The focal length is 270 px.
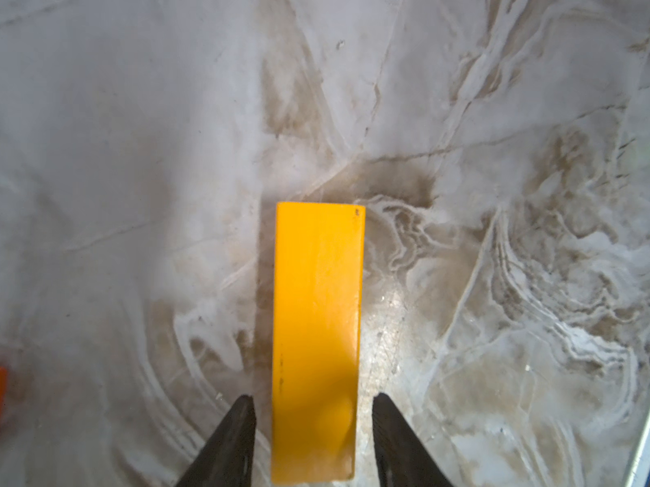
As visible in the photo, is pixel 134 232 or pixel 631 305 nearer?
pixel 134 232

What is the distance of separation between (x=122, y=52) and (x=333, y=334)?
115 millimetres

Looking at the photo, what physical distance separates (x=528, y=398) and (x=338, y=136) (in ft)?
0.436

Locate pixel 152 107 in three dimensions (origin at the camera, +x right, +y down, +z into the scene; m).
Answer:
(-0.061, -0.044, 0.095)

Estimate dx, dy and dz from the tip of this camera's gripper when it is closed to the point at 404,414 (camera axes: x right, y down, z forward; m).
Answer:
(0.036, 0.013, 0.019)

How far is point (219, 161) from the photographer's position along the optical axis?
0.324ft

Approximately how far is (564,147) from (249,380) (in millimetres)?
157

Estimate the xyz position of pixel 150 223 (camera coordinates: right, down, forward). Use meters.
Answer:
(-0.062, -0.007, 0.096)

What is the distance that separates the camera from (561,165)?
0.121m

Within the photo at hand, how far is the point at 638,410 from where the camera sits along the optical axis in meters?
0.131

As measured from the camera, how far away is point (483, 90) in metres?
0.115

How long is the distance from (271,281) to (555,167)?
126mm

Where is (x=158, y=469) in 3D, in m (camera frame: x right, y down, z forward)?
(-0.063, 0.080, 0.098)

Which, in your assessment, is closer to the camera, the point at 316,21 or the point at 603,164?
the point at 316,21

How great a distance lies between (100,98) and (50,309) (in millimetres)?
71

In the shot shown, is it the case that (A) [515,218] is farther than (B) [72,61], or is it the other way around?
(A) [515,218]

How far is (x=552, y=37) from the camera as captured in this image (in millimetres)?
119

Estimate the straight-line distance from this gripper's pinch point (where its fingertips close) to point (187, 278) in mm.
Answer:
63

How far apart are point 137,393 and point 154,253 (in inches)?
1.92

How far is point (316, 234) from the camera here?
8.9 cm

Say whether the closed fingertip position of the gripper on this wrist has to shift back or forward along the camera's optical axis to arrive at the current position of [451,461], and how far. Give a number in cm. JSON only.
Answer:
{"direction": "forward", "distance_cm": 2.3}

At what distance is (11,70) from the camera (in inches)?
3.46

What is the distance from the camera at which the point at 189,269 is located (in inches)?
3.86

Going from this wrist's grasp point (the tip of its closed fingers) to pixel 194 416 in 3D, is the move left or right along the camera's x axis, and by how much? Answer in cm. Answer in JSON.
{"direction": "left", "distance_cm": 4.6}

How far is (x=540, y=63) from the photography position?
118 millimetres
